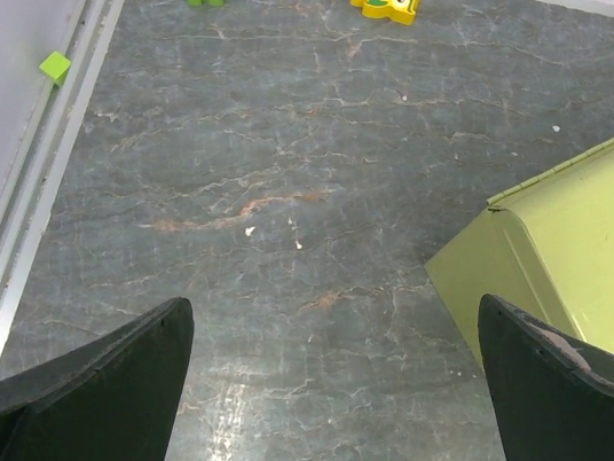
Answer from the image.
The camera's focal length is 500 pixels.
> Can you tell how far the point at x=510, y=297 is from the camera? Use centimetres. No need to be exact.
Roughly 31 centimeters.
> What depth does the camera see the point at x=117, y=187 at? Use centimetres. No need to be exact.
The point at x=117, y=187 sits about 48 centimeters away.
> For this image, determine the depth of the point at x=453, y=288. Use centimetres. No need to be exact.
About 40 centimeters from the camera.
> From where the camera sits, does the point at x=284, y=145 lie nearer than the point at x=133, y=365? Reply YES or NO.
NO
> For the log: distance between the point at x=284, y=145 and the point at x=22, y=140? Use centimetres. No need to be exact.
That's roughly 28 centimeters.
> How far from the camera would you say the point at x=13, y=137 is? Use centimetres. No need to be exact.
Its depth is about 53 centimeters.
> What's the depth of the point at x=22, y=140 in this frame? Use centimetres. No need to be exact.
About 54 centimeters from the camera.
> Based on this photo, what's the distance between the point at x=510, y=297 and the point at x=13, y=137? Use centimetres. No need to be exact.
Somewhere around 51 centimeters.
